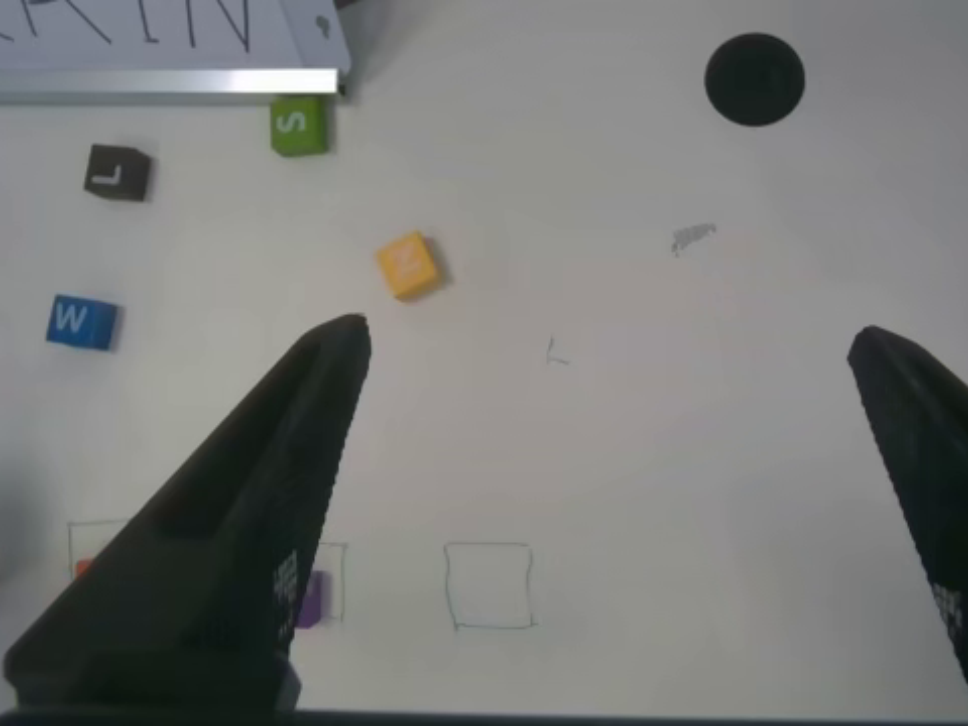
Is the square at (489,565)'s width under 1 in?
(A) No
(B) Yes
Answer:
A
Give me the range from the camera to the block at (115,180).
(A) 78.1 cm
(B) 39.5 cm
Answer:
B
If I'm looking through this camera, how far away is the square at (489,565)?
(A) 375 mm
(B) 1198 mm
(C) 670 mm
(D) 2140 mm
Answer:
A
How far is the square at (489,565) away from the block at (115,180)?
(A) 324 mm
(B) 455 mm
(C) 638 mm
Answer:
A
